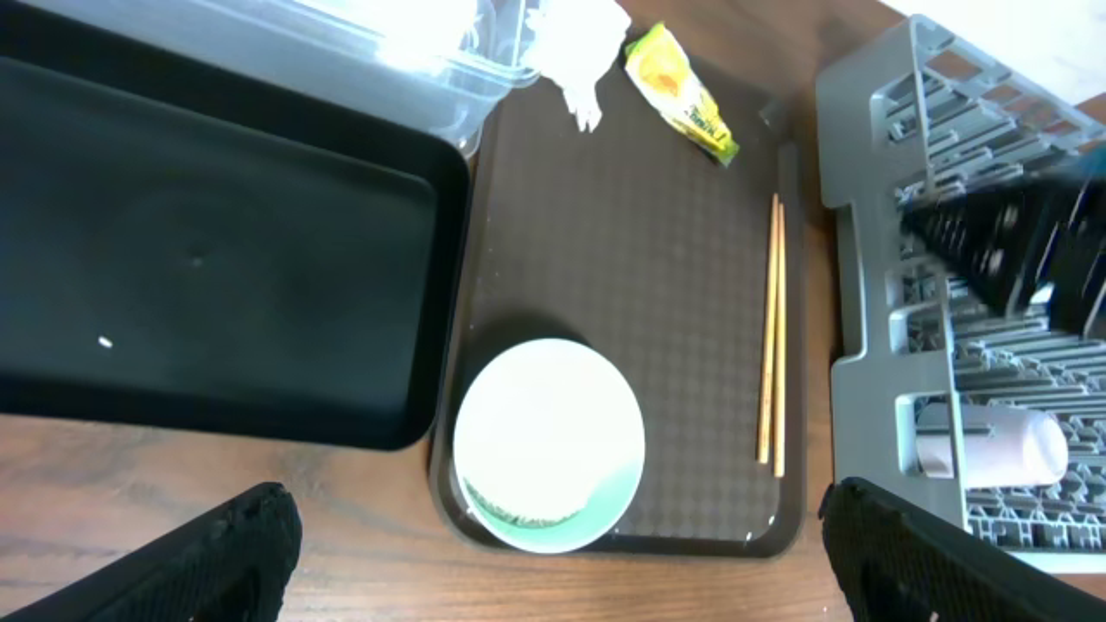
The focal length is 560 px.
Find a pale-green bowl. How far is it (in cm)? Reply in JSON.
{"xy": [545, 439], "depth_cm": 35.5}
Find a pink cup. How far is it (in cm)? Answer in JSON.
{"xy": [999, 444], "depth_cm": 43.9}
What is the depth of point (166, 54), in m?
0.284
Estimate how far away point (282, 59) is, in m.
0.295
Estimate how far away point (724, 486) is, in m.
0.422
